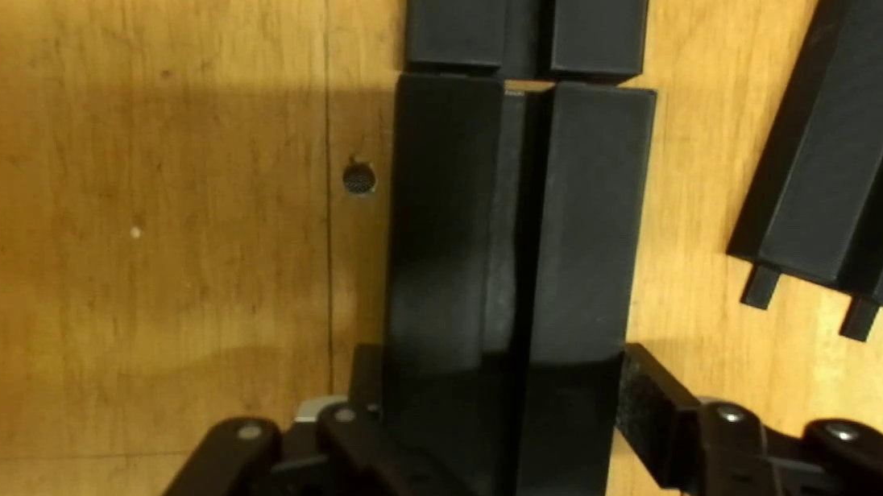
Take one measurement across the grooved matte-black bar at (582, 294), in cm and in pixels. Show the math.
Real span ~ 2.5 cm
Opposite edges: (535, 289), (629, 299)
Apparent span = sqrt((629 - 535)**2 + (299 - 289)**2) = 95 px
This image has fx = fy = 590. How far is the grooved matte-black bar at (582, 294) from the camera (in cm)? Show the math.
Depth = focal length * real span / apparent span = 590 * 2.5 / 95 = 15.5 cm
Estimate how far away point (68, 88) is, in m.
0.160
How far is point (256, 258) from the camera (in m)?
0.170
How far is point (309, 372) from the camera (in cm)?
17.5
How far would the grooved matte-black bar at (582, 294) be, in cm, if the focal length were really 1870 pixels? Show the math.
Depth = focal length * real span / apparent span = 1870 * 2.5 / 95 = 49.2 cm
